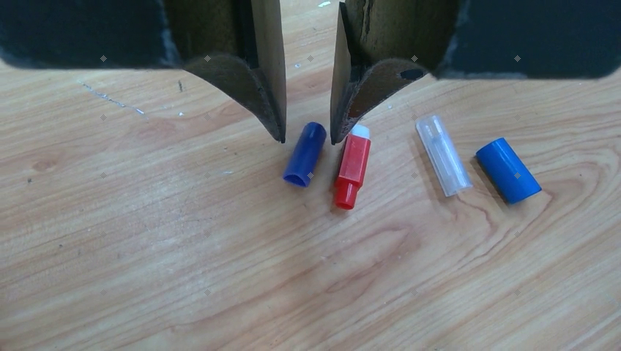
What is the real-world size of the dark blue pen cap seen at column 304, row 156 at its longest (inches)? 1.3
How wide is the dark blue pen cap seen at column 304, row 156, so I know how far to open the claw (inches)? 0.5
